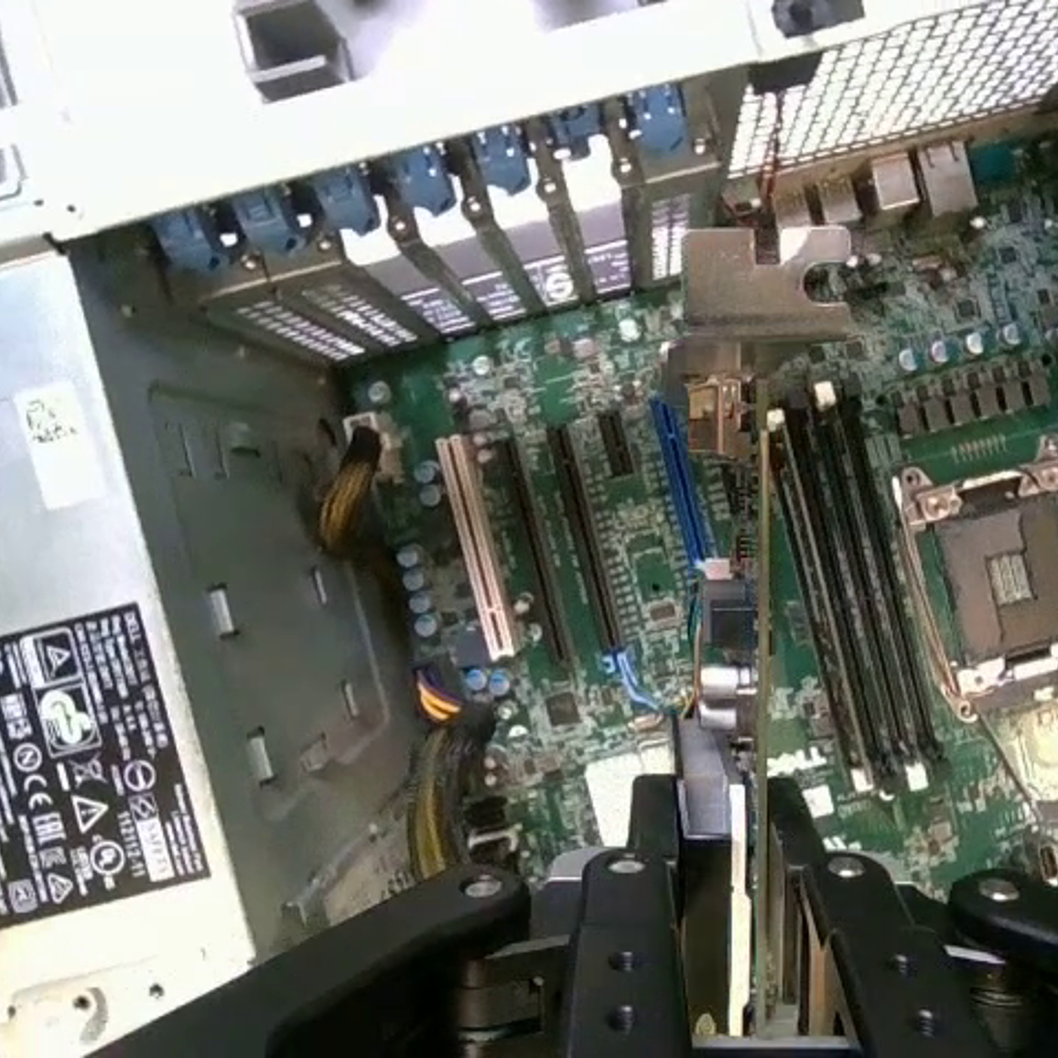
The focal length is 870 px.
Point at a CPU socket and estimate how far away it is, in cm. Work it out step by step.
Location: (1008, 563)
Edges: (985, 474), (1040, 699)
Size in the image = sqrt((1040 - 985)^2 + (699 - 474)^2) = 232 px
True size: about 8.9 cm
Depth = focal length * true size / size in the image = 870 * 8.9 / 232 = 33.4 cm
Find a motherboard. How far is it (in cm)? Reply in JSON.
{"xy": [1017, 666], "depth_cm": 33.3}
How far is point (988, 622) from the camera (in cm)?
33.5
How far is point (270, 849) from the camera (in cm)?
21.3
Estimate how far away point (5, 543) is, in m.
0.192
